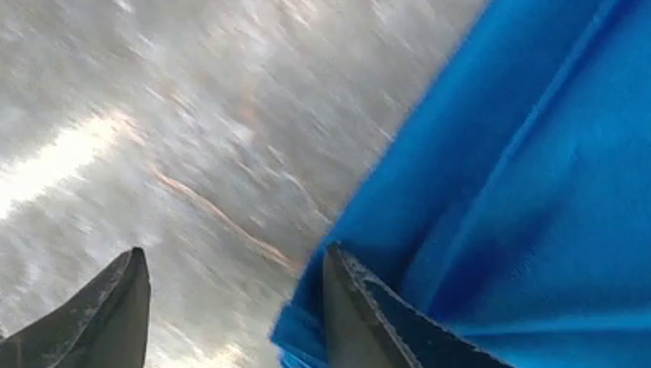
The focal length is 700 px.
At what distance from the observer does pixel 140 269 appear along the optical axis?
131 mm

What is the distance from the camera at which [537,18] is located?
0.128 m

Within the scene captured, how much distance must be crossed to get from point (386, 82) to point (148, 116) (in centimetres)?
6.0

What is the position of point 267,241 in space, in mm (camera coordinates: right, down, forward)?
(-14, 13, 161)

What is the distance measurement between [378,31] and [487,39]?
0.022 m

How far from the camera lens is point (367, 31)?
0.464 ft

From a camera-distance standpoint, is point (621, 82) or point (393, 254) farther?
point (393, 254)

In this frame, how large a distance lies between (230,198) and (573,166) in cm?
7.4

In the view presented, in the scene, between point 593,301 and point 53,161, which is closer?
point 593,301

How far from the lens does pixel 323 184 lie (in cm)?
15.3

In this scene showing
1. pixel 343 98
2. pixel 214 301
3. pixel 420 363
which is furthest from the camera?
pixel 214 301

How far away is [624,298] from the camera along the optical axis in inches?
5.25

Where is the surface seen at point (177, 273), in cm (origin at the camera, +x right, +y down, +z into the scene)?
(-3.8, 2.3, 17.3)

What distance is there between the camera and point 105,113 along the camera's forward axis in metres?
0.170

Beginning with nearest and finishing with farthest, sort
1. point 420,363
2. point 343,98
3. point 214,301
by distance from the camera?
point 420,363 → point 343,98 → point 214,301

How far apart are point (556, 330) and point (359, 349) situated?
0.056 metres

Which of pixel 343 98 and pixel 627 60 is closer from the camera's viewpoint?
pixel 627 60

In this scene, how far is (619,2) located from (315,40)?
56 millimetres

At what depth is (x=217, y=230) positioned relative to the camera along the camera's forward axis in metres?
0.166

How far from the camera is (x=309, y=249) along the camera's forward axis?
158mm

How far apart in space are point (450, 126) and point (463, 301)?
3.6 centimetres

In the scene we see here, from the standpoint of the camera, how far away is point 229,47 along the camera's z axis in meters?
0.153

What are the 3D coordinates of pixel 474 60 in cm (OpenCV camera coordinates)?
(2.7, -2.3, 13.3)
